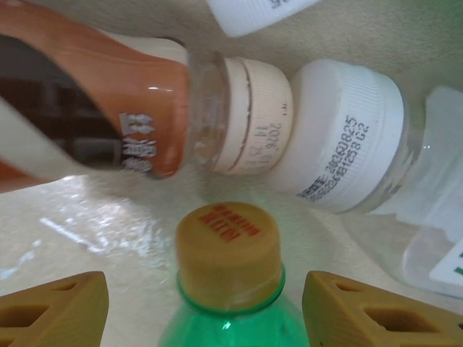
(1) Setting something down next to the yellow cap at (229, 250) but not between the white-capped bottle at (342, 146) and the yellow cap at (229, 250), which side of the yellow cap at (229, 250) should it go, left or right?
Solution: Left.
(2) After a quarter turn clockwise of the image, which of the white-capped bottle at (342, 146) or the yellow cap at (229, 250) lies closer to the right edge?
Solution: The white-capped bottle.
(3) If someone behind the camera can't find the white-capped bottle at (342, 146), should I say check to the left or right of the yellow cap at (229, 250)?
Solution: Right.
